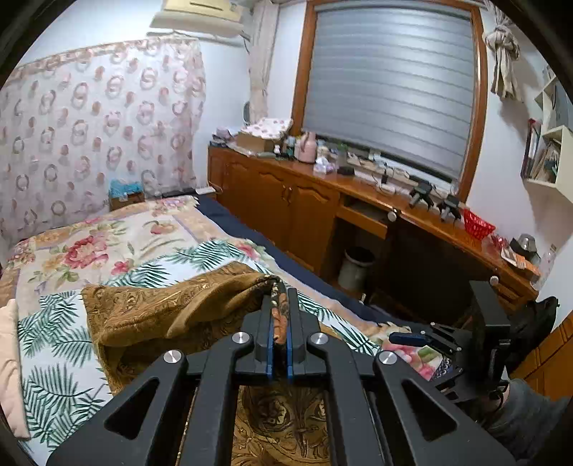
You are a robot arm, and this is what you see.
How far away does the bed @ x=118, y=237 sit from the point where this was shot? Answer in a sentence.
Measured from the camera, the bed @ x=118, y=237 is 0.88 m away.
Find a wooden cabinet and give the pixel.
x=286, y=207
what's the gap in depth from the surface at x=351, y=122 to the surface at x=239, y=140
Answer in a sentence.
From the camera, the surface at x=239, y=140 is more distant than the surface at x=351, y=122 by 0.29 m.
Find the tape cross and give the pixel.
I can't tell, because I don't see any tape cross.
